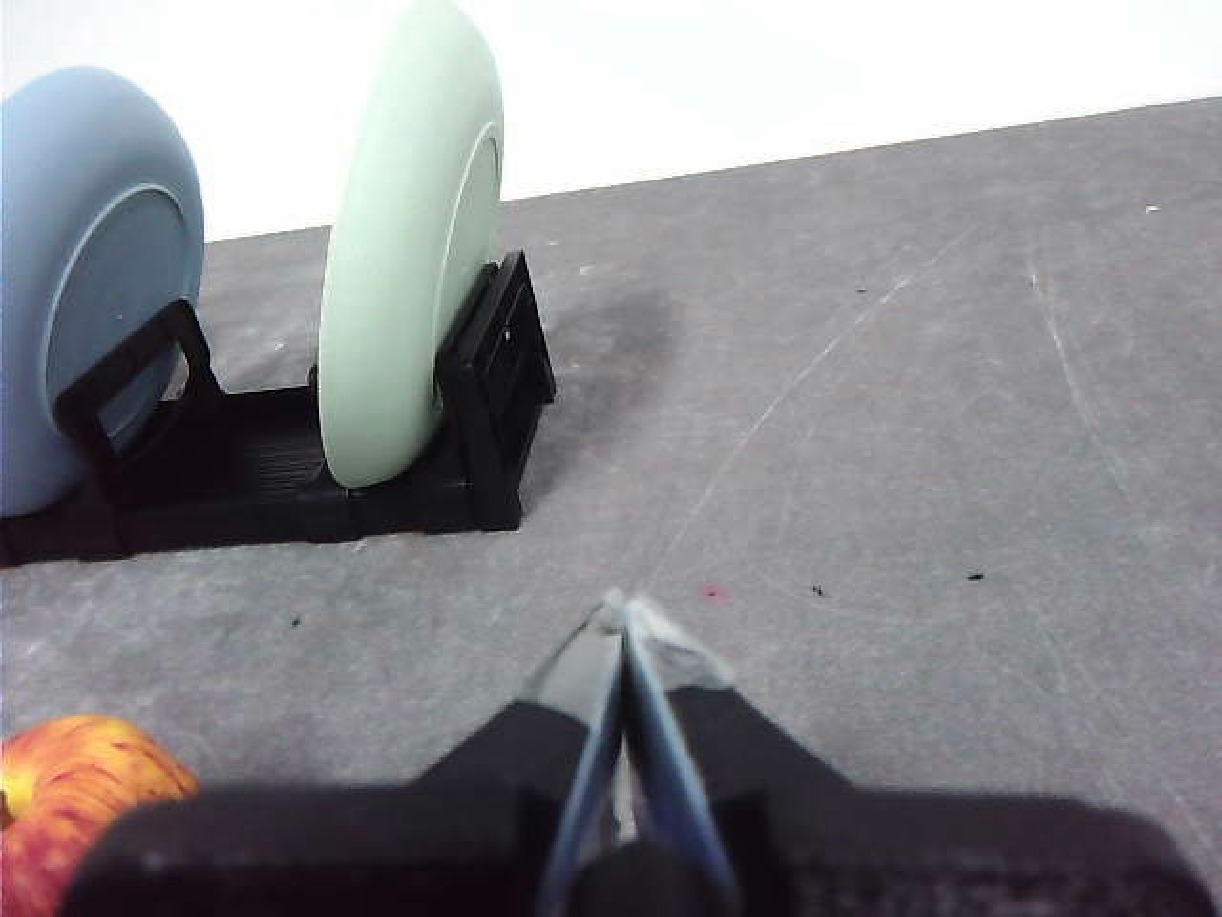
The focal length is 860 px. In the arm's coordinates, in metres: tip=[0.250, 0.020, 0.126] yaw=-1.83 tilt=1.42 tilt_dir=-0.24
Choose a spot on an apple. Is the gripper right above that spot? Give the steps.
Apple: pixel (75, 803)
Spot straight below the gripper: below the image
Error right in the image ~ -0.132 m
Error up in the image ~ 0.026 m
Image right, in the arm's axes = (cos(yaw), sin(yaw)) = (cos(-1.83), sin(-1.83)) = (-0.256, -0.967)
Image up, in the arm's axes = (-sin(yaw), cos(yaw)) = (0.967, -0.256)
Move = error right * image right + error up * image up = -0.132 * (-0.256, -0.967) + 0.026 * (0.967, -0.256) = (0.059, 0.121) m
Target = tip + move = (0.250, 0.020) + (0.059, 0.121) = (0.309, 0.141) m
Distance to move = sqrt(0.059**2 + 0.121**2) = 0.135 m
Lined up (within 0.02 m)? 0.135 >= 0.02, so no
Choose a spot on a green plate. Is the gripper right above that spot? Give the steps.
Green plate: pixel (409, 249)
Spot straight below the gripper: below the image
Error right in the image ~ -0.069 m
Error up in the image ~ 0.173 m
Image right, in the arm's axes = (cos(yaw), sin(yaw)) = (cos(-1.83), sin(-1.83)) = (-0.256, -0.967)
Image up, in the arm's axes = (-sin(yaw), cos(yaw)) = (0.967, -0.256)
Move = error right * image right + error up * image up = -0.069 * (-0.256, -0.967) + 0.173 * (0.967, -0.256) = (0.185, 0.022) m
Target = tip + move = (0.250, 0.020) + (0.185, 0.022) = (0.435, 0.042) m
Distance to move = sqrt(0.185**2 + 0.022**2) = 0.186 m
Lined up (within 0.02 m)? 0.186 >= 0.02, so no
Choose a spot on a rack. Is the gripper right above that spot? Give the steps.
Rack: pixel (285, 469)
Spot straight below the gripper: below the image
Error right in the image ~ -0.180 m
Error up in the image ~ 0.262 m
Image right, in the arm's axes = (cos(yaw), sin(yaw)) = (cos(-1.83), sin(-1.83)) = (-0.256, -0.967)
Image up, in the arm's axes = (-sin(yaw), cos(yaw)) = (0.967, -0.256)
Move = error right * image right + error up * image up = -0.180 * (-0.256, -0.967) + 0.262 * (0.967, -0.256) = (0.299, 0.107) m
Target = tip + move = (0.250, 0.020) + (0.299, 0.107) = (0.549, 0.127) m
Distance to move = sqrt(0.299**2 + 0.107**2) = 0.318 m
Lined up (within 0.02 m)? 0.318 >= 0.02, so no
